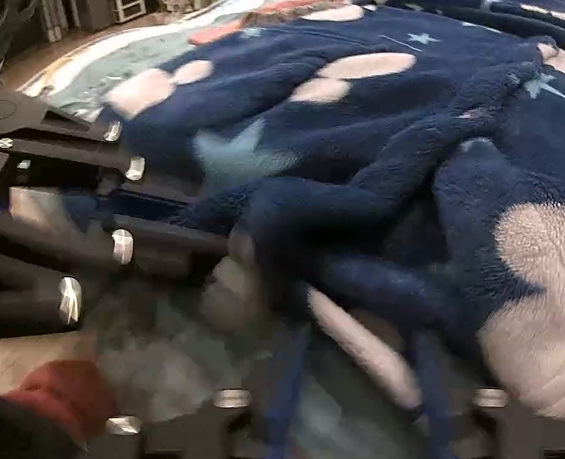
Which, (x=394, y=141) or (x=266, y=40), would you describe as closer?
(x=394, y=141)

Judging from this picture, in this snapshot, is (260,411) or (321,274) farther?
(321,274)

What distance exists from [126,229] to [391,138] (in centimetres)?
10.0

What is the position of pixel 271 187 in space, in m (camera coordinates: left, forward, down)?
(0.004, 0.127, -0.014)

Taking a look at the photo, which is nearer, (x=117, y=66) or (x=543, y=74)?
(x=543, y=74)

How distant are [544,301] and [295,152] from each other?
103 millimetres

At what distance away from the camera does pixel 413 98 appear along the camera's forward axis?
0.513 feet

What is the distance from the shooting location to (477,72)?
0.542 feet

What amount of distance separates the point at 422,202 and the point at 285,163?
54mm

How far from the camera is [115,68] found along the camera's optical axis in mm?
677

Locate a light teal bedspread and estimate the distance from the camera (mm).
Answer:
(95,82), 645 mm

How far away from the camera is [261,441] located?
70mm

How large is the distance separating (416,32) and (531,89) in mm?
115

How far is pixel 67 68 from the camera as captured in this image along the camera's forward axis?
2.408 ft

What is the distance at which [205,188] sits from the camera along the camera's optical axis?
0.152m

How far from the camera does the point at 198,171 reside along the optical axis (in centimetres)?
16.0

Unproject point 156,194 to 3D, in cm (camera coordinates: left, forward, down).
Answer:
(4.9, 13.6, -1.3)

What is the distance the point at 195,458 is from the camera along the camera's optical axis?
0.200 feet
